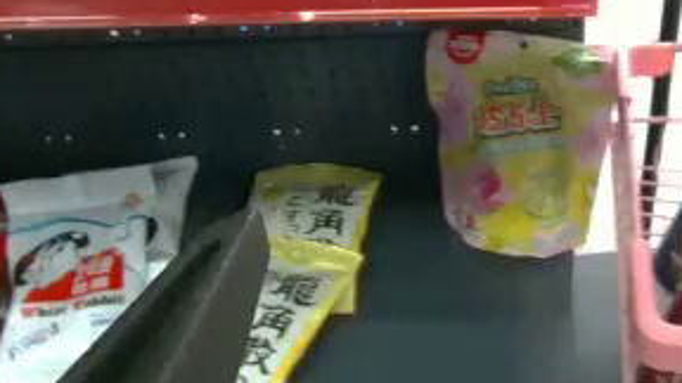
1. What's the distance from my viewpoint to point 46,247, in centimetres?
roughly 78.1 centimetres
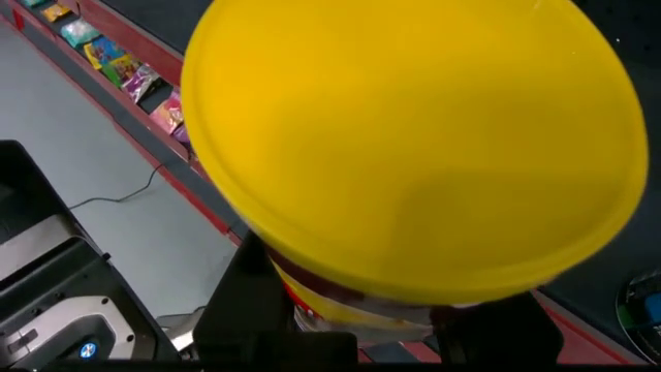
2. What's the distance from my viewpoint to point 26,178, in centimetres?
roughly 46.0 centimetres
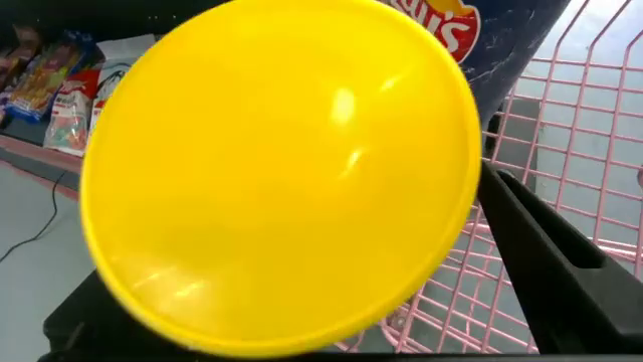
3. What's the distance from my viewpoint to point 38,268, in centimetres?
roughly 121.0 centimetres
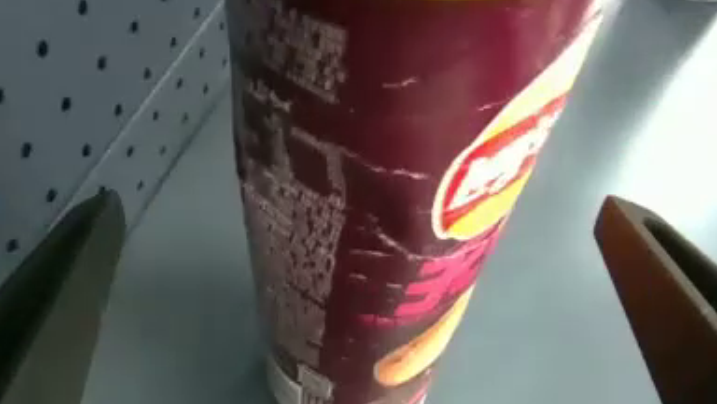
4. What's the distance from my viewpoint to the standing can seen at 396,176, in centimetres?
roughly 10.7 centimetres
